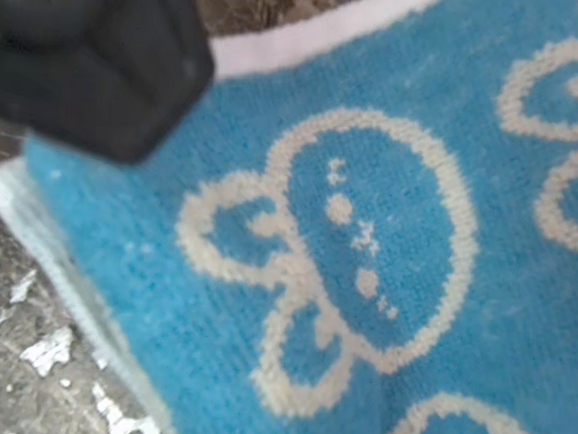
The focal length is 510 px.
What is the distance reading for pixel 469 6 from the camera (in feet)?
0.402

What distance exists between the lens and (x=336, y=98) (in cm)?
11.7

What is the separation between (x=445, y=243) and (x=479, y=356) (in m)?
0.024

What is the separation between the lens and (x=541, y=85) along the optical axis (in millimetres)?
117

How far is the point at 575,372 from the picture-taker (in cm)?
10.5

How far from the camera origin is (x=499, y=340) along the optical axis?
0.107 m

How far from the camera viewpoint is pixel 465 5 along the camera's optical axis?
0.402 feet

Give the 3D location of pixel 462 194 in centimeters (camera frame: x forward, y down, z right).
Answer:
(11.3, -0.4, 3.9)

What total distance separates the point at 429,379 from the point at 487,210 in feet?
0.124

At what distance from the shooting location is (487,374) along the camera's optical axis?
10.5 cm

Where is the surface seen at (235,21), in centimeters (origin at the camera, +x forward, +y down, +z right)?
(13.8, -4.6, -1.3)

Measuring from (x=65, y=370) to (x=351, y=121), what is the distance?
87mm

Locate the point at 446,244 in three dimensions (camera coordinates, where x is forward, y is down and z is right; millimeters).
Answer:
(111, 6, 35)

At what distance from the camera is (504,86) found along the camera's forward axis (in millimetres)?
118

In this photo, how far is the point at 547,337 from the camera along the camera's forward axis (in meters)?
0.106
